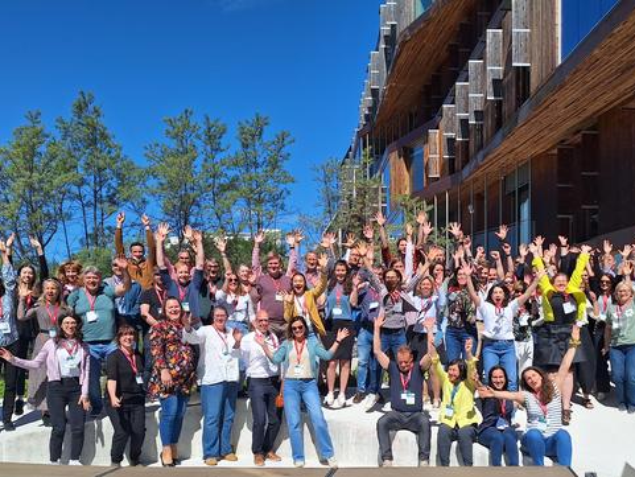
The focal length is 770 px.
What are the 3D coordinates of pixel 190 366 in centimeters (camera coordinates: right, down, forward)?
(-145, 147, 896)

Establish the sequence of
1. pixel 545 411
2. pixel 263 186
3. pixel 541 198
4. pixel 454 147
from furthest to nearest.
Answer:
pixel 263 186
pixel 454 147
pixel 541 198
pixel 545 411

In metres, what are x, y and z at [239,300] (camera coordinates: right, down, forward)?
(-1.02, 0.81, 10.16)

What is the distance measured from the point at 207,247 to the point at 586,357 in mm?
21980

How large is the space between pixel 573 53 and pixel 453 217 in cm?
1795

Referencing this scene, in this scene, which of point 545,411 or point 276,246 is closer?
point 545,411

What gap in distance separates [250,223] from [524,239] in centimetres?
1606

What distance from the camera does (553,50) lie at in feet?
43.7

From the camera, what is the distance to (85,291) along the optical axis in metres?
9.42

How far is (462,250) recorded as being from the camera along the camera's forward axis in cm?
1158

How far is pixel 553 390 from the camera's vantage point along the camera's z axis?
25.0 feet

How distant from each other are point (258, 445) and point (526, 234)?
1509 centimetres

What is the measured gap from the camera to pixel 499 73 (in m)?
17.8

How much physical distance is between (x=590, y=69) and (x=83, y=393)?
9.20 meters

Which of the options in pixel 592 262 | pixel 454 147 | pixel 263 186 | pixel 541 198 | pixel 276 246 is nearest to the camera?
pixel 592 262

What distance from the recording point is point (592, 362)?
9746 mm

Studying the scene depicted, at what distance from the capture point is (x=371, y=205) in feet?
95.3

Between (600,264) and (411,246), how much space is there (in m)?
2.98

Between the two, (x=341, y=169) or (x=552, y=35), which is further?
(x=341, y=169)

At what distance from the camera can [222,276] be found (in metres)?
11.1

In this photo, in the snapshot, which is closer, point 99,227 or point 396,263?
point 396,263

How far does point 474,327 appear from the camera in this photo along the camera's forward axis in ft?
32.4

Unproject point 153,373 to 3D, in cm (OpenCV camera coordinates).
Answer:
(-188, 155, 897)
